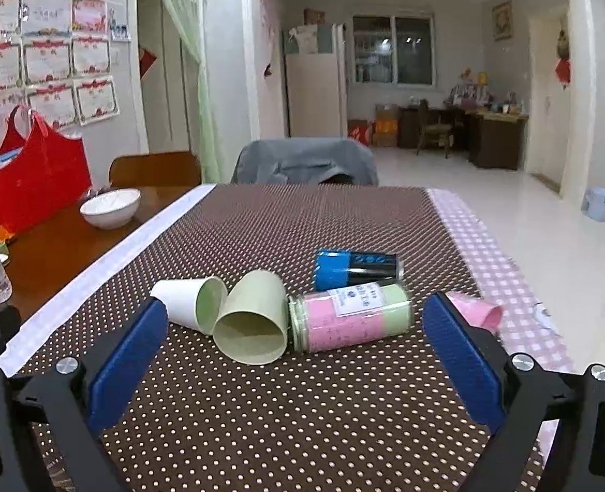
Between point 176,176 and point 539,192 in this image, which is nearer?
point 176,176

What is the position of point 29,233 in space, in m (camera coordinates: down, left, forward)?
(-0.006, 0.759, 0.653)

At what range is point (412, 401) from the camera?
281 millimetres

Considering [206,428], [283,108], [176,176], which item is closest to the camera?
[206,428]

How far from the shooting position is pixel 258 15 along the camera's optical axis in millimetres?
2143

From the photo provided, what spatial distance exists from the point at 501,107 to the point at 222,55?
339.6 cm

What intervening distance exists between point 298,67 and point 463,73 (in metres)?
2.730

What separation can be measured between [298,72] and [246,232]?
11.530ft

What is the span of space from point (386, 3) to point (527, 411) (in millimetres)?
5353

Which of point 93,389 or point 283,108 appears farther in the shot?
point 283,108

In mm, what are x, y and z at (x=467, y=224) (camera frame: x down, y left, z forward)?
(-38, -352, 617)

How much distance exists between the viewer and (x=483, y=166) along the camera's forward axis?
3391 millimetres

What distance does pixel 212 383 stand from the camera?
12.18 inches

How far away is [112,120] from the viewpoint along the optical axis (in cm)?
126.6

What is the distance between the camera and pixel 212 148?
2.409 meters

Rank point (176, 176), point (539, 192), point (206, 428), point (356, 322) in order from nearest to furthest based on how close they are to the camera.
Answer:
point (206, 428) < point (356, 322) < point (176, 176) < point (539, 192)

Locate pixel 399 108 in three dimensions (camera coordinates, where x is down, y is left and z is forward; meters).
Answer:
(-2.065, -1.503, 4.424)

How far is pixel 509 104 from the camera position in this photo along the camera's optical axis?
314.9 cm

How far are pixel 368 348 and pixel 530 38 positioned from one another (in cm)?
412.7

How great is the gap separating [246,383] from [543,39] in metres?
4.307

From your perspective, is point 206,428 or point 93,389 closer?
point 93,389

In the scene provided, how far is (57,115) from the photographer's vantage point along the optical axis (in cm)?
91.3

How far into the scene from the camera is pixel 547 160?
294.1cm
